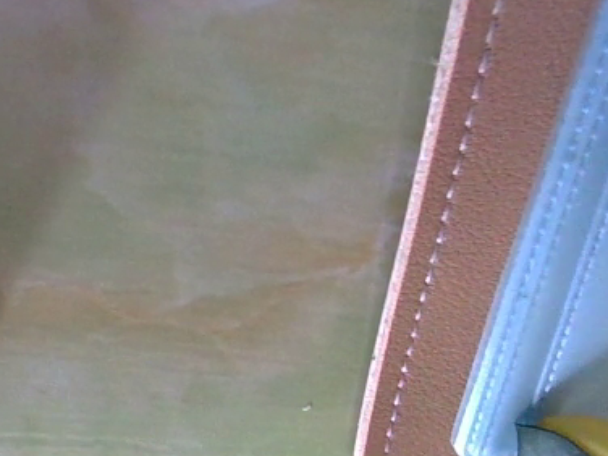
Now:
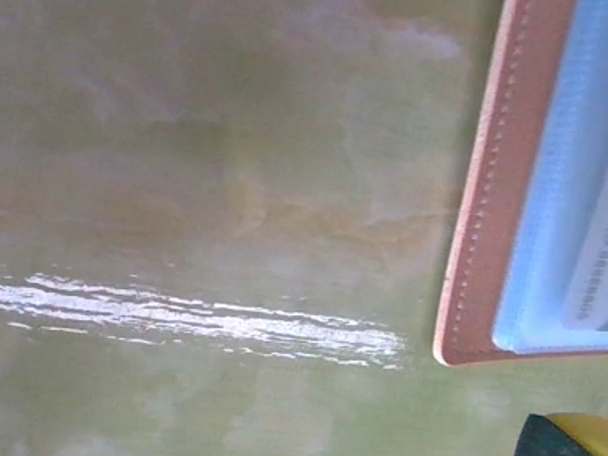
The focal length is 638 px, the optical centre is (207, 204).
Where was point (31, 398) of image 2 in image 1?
out of view
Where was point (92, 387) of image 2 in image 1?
out of view
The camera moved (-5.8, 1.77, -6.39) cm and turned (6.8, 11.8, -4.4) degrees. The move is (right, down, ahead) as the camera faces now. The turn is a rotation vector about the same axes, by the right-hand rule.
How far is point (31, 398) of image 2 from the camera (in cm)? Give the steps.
In image 1: out of view, so can't triangulate
Depth by eye ≈ 14.1 cm
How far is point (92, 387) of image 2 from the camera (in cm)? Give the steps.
In image 1: out of view, so can't triangulate
Depth by eye ≈ 14.3 cm
